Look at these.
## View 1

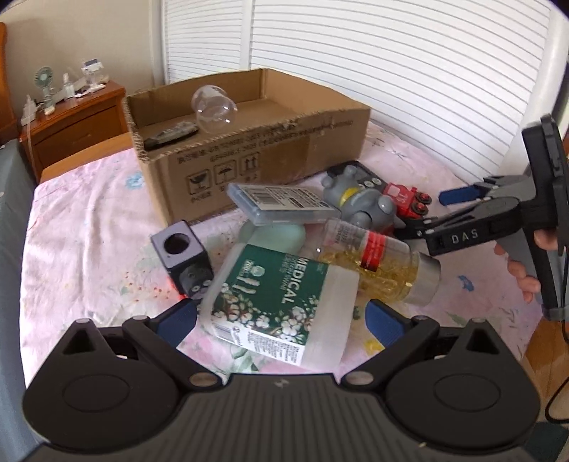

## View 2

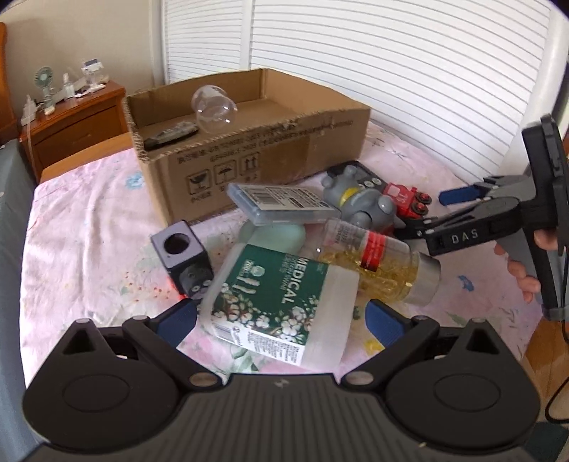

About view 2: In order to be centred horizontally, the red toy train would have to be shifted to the left.
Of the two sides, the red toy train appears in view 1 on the right.
